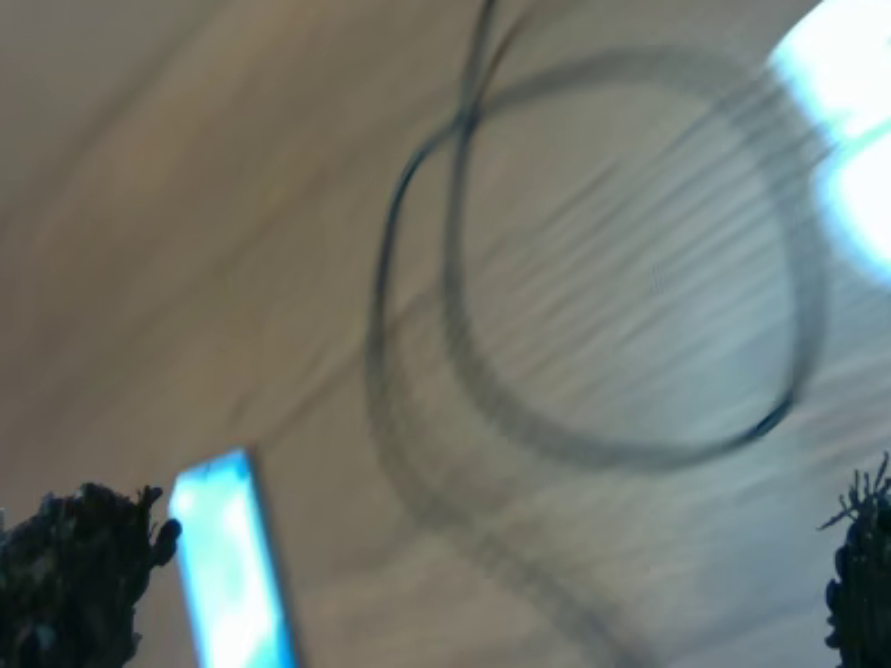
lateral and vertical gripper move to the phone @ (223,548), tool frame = left 17.0 cm, down 26.7 cm
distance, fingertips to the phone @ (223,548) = 40.5 cm
